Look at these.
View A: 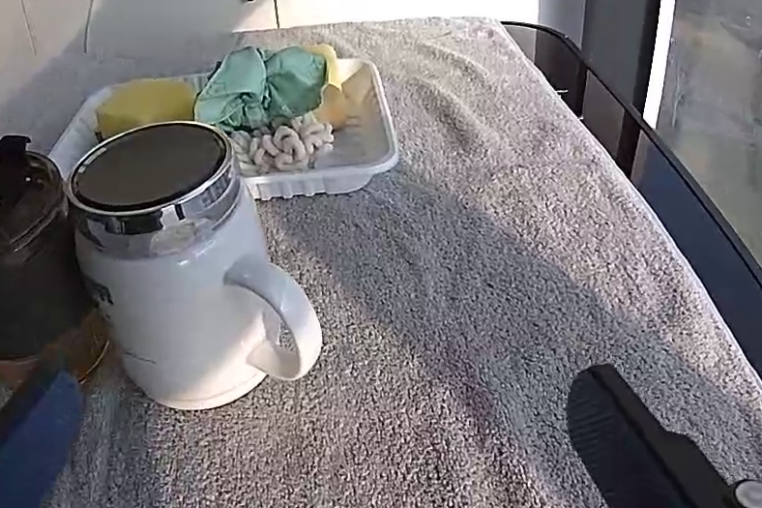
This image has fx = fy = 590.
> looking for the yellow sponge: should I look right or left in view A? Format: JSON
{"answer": "left"}
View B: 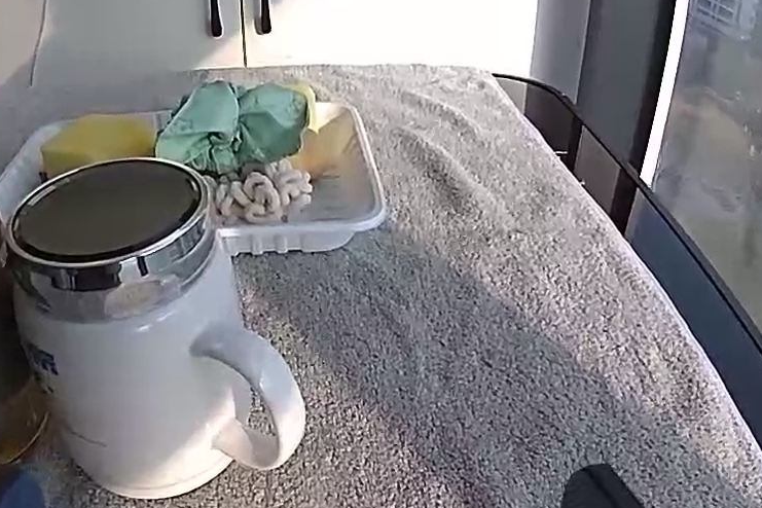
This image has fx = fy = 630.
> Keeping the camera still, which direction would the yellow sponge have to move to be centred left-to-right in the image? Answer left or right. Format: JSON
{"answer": "right"}
